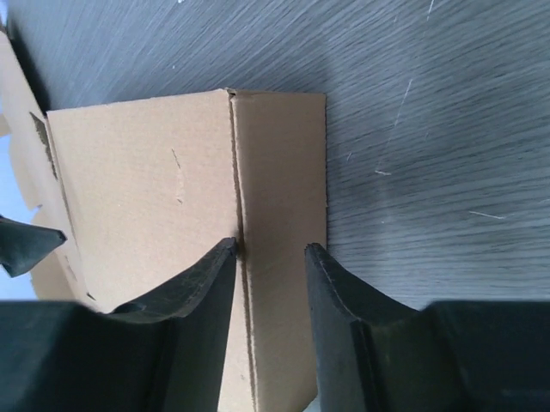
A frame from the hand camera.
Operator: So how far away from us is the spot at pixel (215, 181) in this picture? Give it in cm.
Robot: about 14.9 cm
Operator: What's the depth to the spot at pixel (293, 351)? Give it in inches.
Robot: about 7.4 in
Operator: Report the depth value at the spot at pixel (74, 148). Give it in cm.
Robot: about 27.1 cm
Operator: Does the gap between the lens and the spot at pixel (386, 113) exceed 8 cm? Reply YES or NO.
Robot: YES
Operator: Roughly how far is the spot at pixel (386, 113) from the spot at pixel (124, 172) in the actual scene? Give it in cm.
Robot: about 16.1 cm
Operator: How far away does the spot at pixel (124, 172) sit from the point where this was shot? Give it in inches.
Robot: about 8.4 in
